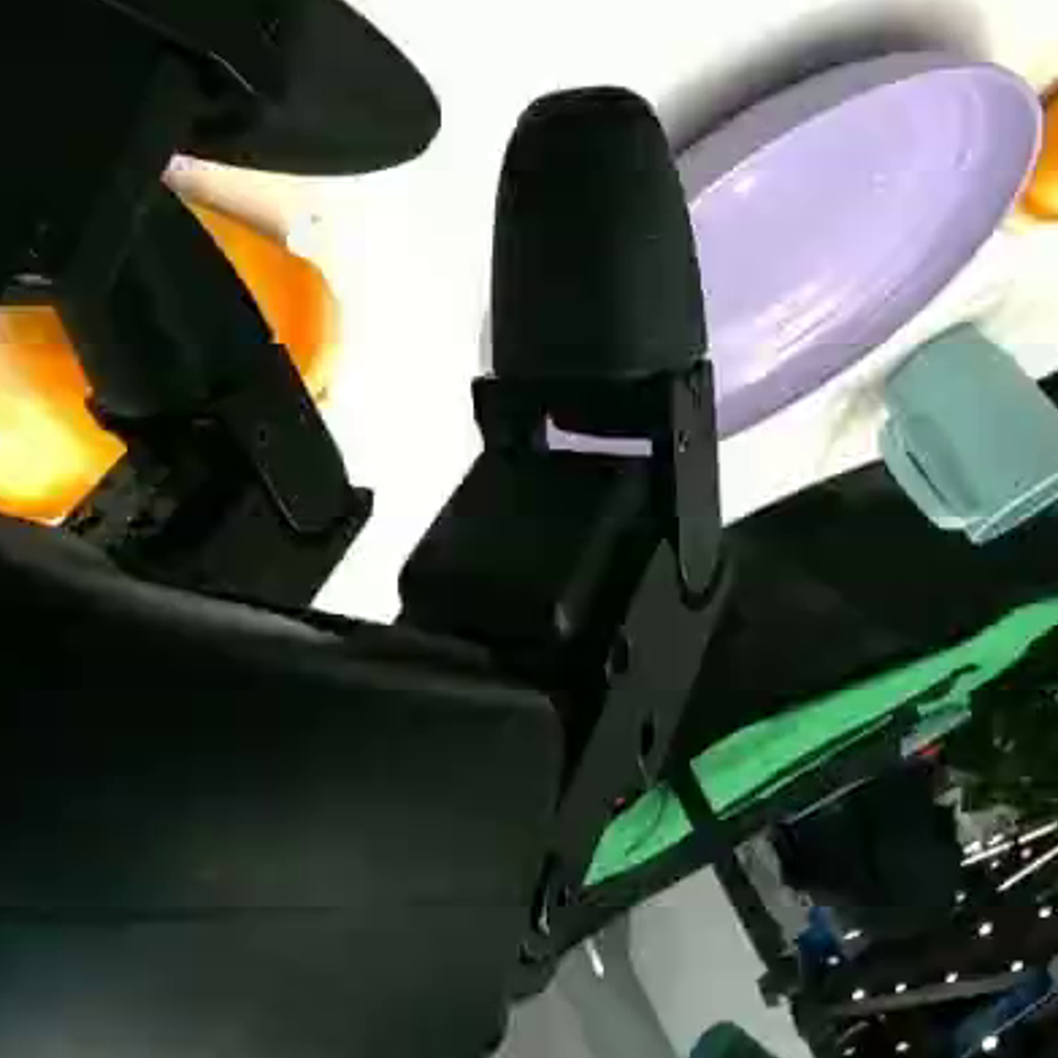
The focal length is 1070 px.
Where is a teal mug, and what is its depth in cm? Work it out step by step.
Location: (980, 450)
Opposite edges: (909, 497), (1036, 383)
Apparent span = sqrt((1036 - 909)^2 + (497 - 383)^2) = 171 px
Physical span ≈ 8.7 cm
Distance from the camera = focal length * physical span / apparent span = 1070 * 8.7 / 171 = 54.4 cm
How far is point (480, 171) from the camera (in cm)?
26.3
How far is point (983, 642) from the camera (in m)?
1.09
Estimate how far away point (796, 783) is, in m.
1.36
